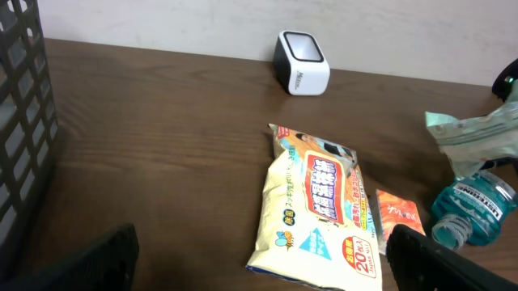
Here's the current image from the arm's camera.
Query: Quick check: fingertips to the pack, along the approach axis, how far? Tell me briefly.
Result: About 15.6 centimeters along the axis.
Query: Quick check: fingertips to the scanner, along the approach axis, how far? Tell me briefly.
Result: About 42.8 centimeters along the axis.
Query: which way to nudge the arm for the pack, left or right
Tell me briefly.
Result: It's right for the pack.
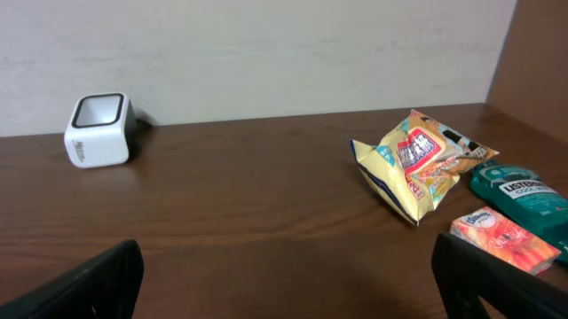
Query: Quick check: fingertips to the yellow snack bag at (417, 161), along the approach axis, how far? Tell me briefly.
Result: About 27.8 centimeters along the axis.
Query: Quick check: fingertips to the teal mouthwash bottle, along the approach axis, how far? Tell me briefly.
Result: About 20.7 centimeters along the axis.
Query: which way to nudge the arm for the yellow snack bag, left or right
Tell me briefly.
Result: It's right for the yellow snack bag.
